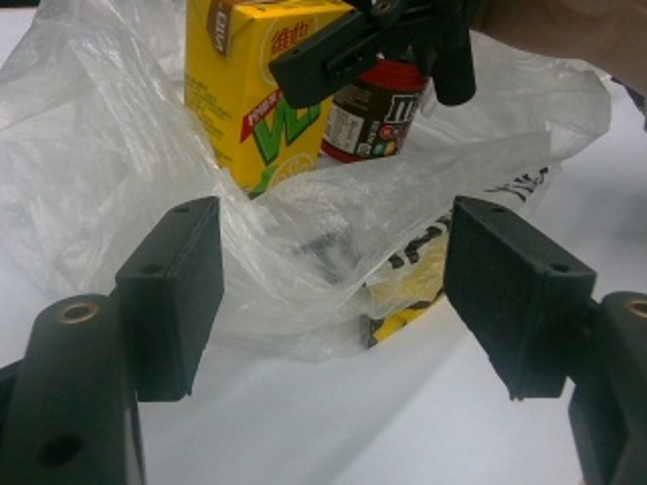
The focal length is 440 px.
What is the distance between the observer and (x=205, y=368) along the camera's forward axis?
17.6 cm

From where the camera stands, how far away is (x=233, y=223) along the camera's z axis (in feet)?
0.411

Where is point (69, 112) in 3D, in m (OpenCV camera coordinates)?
(-0.092, -0.047, 0.155)

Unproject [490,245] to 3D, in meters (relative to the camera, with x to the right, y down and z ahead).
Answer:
(0.034, 0.001, 0.092)

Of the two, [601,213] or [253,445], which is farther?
[601,213]

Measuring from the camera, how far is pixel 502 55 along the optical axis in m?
0.292

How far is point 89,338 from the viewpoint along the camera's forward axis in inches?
2.43

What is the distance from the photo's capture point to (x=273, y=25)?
0.169 m

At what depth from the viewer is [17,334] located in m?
0.167

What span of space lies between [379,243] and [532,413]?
0.111 m

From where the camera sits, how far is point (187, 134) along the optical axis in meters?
0.128

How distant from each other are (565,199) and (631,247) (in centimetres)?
5.6

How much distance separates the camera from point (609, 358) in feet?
0.223

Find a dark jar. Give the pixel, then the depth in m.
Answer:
(375, 114), 0.276 m

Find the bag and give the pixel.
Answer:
(83, 170)

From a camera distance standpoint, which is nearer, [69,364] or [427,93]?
[69,364]

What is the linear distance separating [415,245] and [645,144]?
42.8cm

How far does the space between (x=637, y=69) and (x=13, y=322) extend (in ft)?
1.044

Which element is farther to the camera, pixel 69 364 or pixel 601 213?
pixel 601 213
